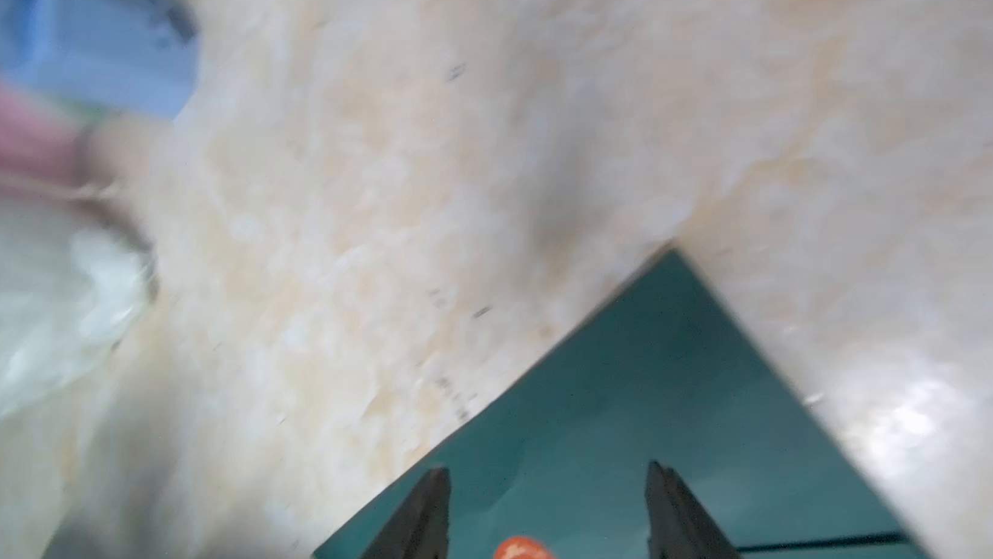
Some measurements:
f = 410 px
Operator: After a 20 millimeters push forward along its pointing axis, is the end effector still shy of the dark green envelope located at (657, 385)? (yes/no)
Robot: yes
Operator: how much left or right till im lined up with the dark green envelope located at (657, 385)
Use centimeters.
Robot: 4.0 centimeters to the right, roughly.
